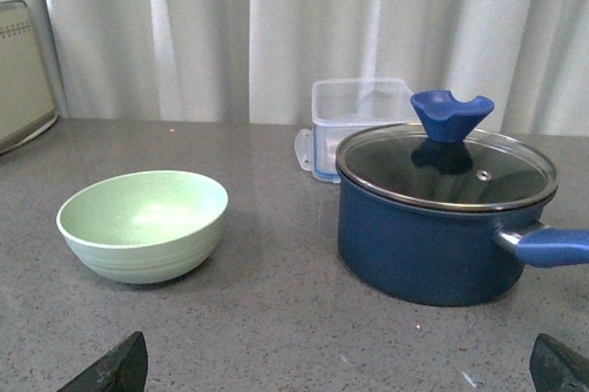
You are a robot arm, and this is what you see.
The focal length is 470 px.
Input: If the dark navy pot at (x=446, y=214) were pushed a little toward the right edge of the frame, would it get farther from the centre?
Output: Yes.
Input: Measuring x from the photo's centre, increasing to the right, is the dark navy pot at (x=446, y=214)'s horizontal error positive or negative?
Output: Positive.
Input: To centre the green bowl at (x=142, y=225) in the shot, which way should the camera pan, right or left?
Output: Left.
